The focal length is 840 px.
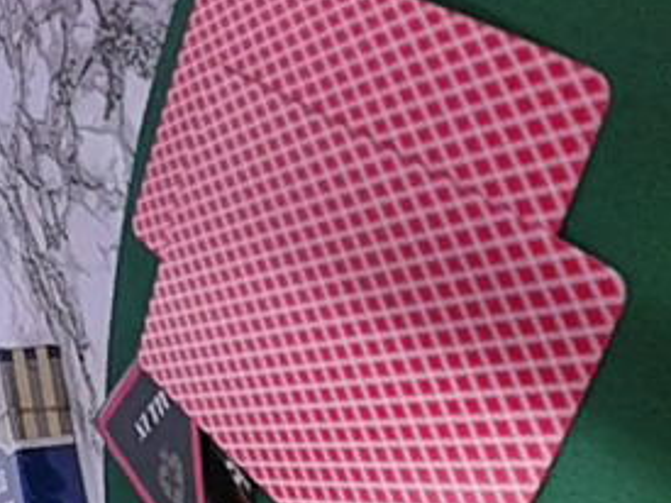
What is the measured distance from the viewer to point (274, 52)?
14.3cm

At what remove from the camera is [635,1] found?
0.09m

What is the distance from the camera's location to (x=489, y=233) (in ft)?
0.36

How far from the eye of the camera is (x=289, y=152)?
138 millimetres

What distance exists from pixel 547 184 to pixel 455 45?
0.081ft

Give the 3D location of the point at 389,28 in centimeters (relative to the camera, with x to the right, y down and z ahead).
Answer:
(0.8, -3.3, 12.3)

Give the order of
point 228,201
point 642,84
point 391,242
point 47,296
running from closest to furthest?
point 642,84
point 391,242
point 228,201
point 47,296

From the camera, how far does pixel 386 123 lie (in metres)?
0.12

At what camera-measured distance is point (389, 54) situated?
0.12m

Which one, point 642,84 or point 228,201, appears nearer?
point 642,84

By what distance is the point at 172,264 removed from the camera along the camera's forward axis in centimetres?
16.2

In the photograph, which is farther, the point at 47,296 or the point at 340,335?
the point at 47,296

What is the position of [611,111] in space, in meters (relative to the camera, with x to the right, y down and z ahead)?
(0.033, -0.017, 0.096)

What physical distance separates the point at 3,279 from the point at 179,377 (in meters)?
0.17

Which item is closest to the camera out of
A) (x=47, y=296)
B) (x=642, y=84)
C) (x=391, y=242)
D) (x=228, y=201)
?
(x=642, y=84)

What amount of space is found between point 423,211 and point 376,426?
0.03 meters

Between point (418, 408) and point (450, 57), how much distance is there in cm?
4.9

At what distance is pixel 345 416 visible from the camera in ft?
0.42

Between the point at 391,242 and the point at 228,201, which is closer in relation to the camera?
the point at 391,242

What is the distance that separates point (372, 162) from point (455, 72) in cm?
1.9

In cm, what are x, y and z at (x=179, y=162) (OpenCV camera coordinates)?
(-3.0, -1.8, 16.2)

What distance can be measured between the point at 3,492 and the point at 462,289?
0.20 metres

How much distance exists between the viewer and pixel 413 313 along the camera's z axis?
0.388 ft
